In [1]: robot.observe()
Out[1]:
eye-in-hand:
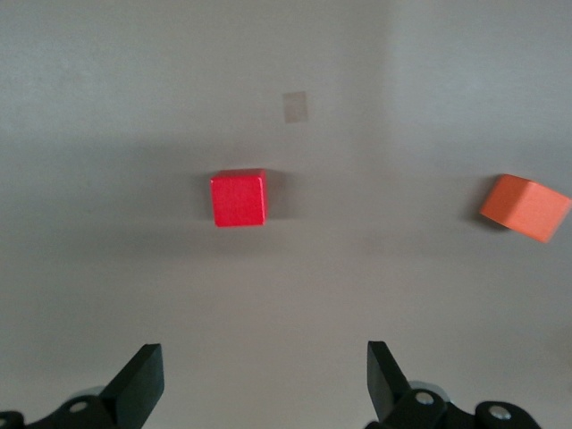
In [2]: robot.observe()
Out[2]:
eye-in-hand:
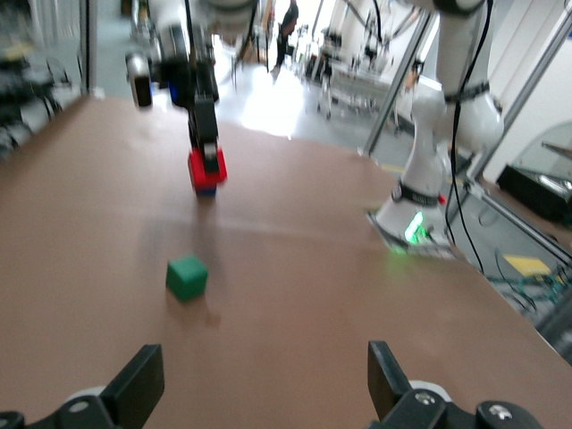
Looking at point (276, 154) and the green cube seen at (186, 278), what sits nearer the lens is the green cube seen at (186, 278).
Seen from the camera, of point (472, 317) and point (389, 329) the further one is point (472, 317).
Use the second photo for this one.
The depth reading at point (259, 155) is one hundred twenty-nine centimetres.
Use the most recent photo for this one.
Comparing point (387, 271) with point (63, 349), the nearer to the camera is point (63, 349).
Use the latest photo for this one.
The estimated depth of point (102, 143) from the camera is one hundred centimetres.
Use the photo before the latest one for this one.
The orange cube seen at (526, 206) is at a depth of thirty-four centimetres.
